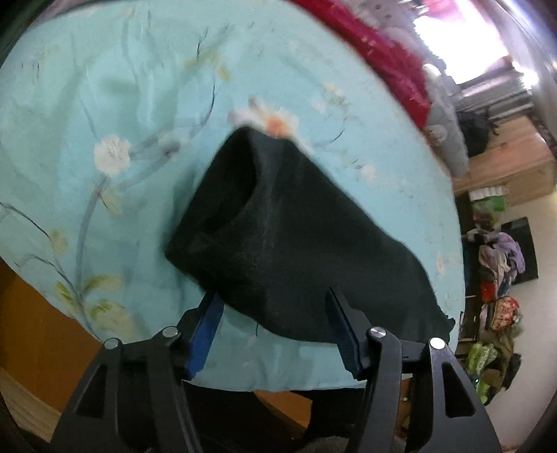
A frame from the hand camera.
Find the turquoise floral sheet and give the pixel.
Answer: (x=146, y=146)
